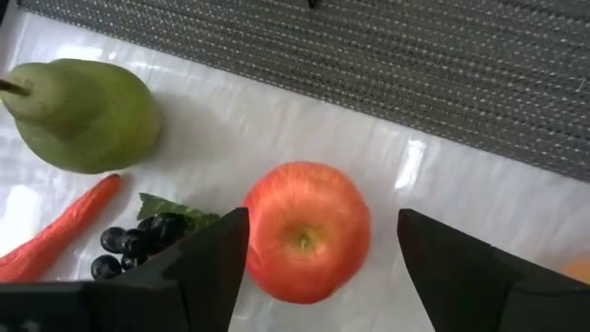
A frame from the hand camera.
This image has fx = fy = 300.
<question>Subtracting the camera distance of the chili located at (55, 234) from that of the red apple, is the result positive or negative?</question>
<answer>Negative.</answer>
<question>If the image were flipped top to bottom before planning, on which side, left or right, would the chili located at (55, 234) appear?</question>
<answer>Left.</answer>
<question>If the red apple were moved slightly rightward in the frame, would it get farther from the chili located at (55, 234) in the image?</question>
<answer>Yes.</answer>
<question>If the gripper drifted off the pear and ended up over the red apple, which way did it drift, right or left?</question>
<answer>Right.</answer>
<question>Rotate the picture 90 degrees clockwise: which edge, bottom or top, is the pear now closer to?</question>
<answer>Top.</answer>
